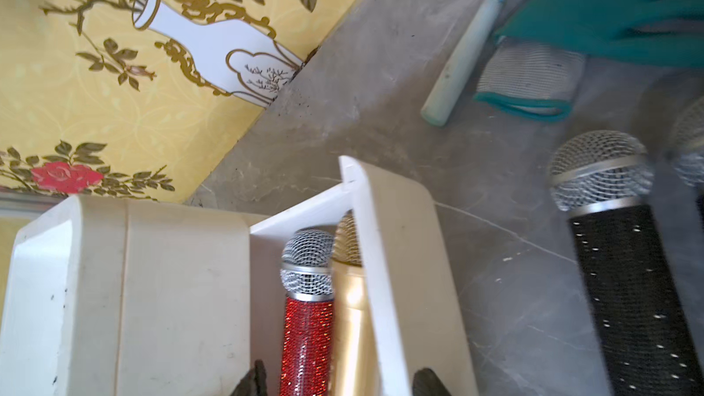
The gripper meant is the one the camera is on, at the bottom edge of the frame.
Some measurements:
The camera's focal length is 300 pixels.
forward TCP travel left to the microphone at [602, 169]: 100 millimeters
the microphone at [602, 169] in-plane fingertip correction: 150 millimeters to the right, 35 millimeters up
